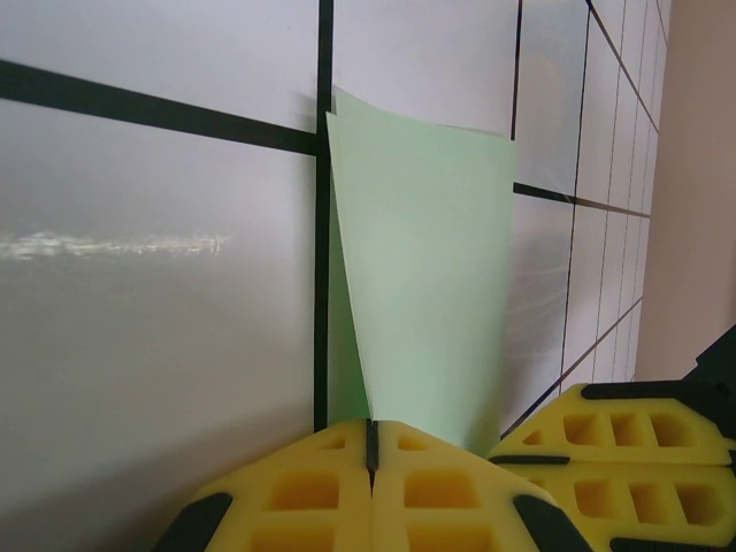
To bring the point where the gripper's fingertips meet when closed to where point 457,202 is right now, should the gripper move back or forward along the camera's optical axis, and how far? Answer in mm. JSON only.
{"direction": "forward", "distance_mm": 37}

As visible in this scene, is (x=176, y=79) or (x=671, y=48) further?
(x=671, y=48)

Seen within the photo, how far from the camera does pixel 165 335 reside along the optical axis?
0.06 m

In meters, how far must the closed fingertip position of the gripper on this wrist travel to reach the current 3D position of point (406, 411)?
0.03

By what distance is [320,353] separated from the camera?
0.298 ft

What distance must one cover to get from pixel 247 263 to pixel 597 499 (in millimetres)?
118

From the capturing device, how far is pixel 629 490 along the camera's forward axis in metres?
0.12

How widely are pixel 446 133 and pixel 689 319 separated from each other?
2.102 ft

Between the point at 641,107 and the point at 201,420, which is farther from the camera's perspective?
the point at 641,107

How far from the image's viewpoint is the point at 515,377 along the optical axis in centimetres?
19.1

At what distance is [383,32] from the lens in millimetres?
97

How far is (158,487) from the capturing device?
0.214 feet

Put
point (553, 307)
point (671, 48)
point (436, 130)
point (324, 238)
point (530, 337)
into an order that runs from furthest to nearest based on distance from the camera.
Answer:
point (671, 48), point (553, 307), point (530, 337), point (436, 130), point (324, 238)

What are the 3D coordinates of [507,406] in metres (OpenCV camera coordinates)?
(0.058, 0.053, 0.186)

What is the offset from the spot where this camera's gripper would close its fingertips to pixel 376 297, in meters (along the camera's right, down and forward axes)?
(0.001, -0.030, 0.010)

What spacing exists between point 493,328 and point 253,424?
107mm

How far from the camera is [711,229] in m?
0.58

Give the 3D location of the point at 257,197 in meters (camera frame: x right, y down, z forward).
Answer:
(-0.018, -0.013, 0.075)

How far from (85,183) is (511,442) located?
0.13 meters

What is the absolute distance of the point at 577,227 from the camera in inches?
10.04

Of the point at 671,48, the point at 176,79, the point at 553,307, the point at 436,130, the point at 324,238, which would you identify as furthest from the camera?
the point at 671,48

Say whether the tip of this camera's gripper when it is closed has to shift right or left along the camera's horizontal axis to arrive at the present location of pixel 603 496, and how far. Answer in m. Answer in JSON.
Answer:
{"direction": "right", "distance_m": 0.064}

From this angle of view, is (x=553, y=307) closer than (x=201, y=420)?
No

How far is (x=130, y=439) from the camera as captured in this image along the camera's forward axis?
2.42 inches

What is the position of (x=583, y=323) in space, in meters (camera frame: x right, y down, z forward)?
(0.142, 0.029, 0.294)

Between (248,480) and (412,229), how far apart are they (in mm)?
68
